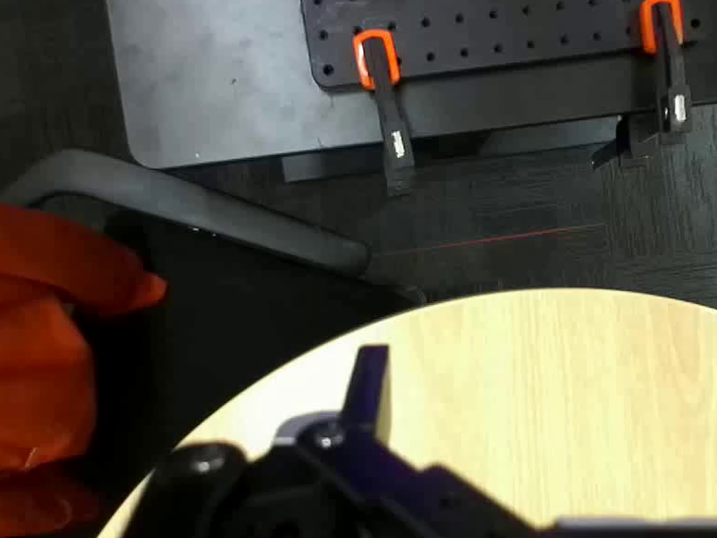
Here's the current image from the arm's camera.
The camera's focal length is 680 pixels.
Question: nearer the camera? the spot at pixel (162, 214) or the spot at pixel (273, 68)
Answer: spot at pixel (273, 68)

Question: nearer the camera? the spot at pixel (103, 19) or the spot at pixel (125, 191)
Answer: spot at pixel (125, 191)

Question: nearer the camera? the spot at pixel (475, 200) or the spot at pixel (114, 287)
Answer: spot at pixel (114, 287)

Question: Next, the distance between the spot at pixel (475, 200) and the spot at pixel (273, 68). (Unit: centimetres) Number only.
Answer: 88.2

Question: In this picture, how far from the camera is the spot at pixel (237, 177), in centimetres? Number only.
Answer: 137.0

